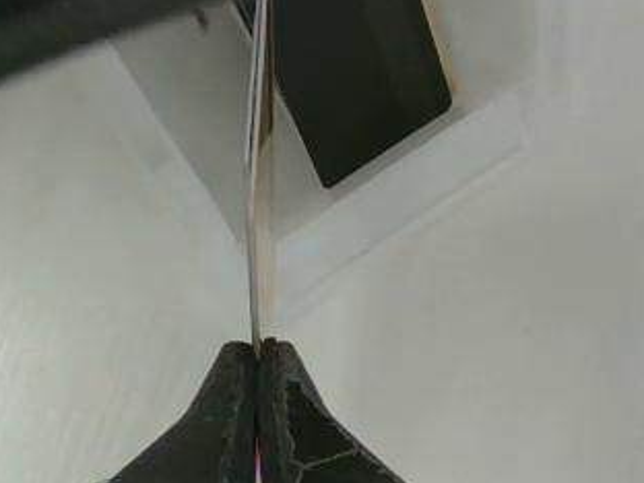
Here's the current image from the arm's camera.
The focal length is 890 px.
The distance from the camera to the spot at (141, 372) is 287 millimetres.
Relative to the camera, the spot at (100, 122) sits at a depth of 290 millimetres.
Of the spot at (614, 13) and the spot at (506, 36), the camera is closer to the spot at (506, 36).
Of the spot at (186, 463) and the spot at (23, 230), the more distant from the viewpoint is the spot at (23, 230).
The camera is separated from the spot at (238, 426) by 104 millimetres.
